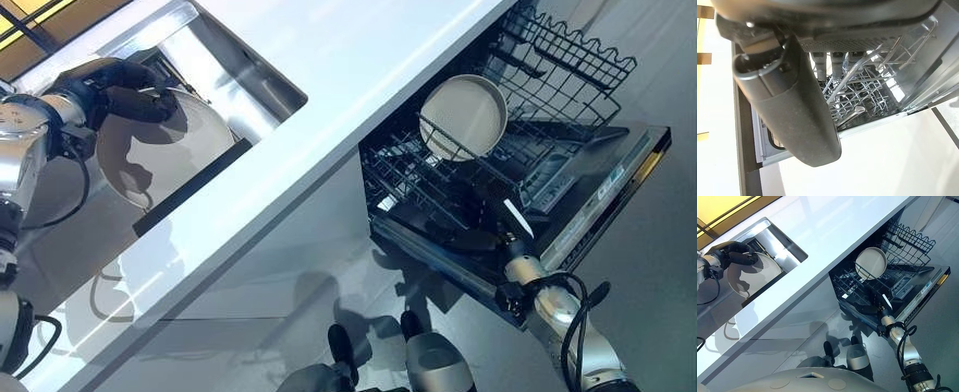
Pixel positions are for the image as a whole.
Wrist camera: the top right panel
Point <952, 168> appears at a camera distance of 21.1 inches.
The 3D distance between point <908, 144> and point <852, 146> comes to 10.9 inches.
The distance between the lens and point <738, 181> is 8.3 inches.
